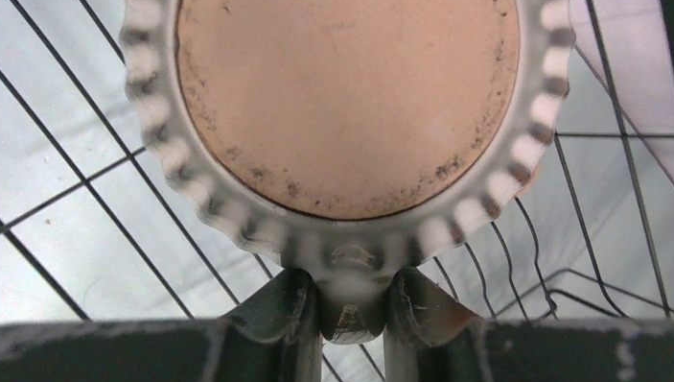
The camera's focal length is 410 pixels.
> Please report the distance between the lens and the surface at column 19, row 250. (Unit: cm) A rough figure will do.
25 centimeters
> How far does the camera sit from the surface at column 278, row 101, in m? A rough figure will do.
0.09 meters
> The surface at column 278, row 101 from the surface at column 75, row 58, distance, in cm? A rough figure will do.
20 centimeters
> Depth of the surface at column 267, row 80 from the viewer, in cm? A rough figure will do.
9 centimeters
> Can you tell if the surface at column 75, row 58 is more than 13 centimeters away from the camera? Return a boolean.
true
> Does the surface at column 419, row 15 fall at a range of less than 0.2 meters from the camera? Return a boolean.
true
